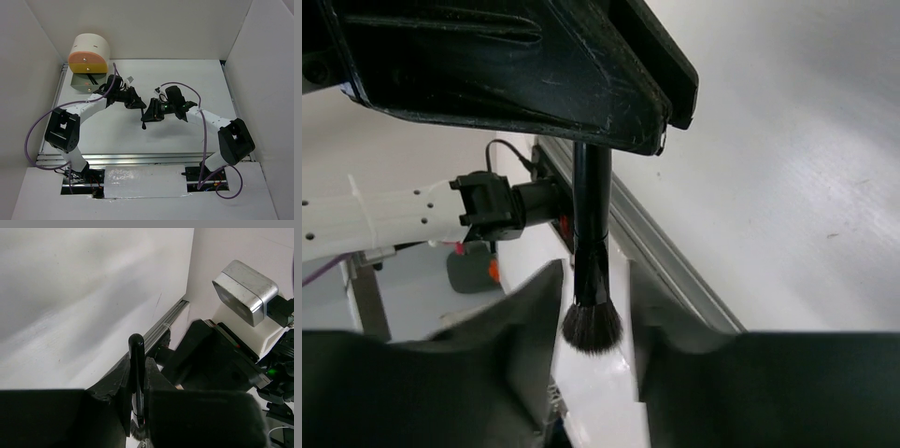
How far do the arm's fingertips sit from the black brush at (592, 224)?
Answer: About 3.7 cm.
